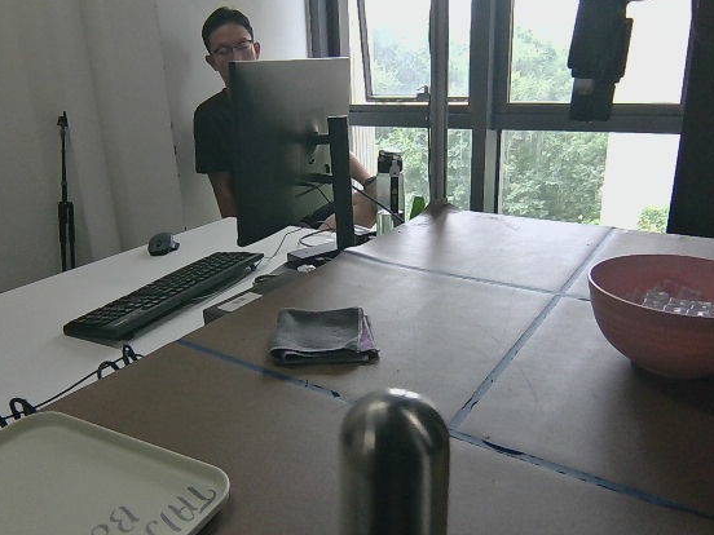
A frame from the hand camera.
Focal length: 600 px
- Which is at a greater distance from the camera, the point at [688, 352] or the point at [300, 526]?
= point at [688, 352]
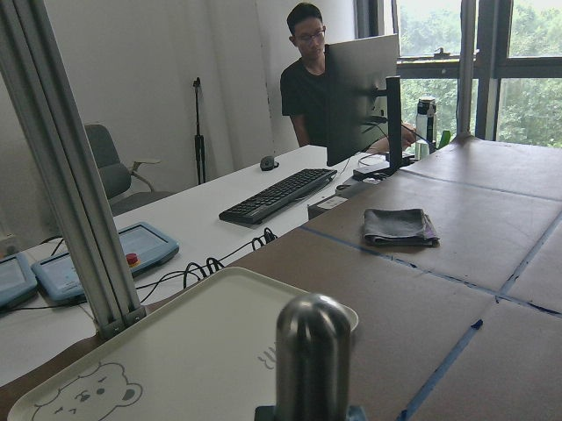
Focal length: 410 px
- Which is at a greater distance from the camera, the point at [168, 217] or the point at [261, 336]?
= point at [168, 217]
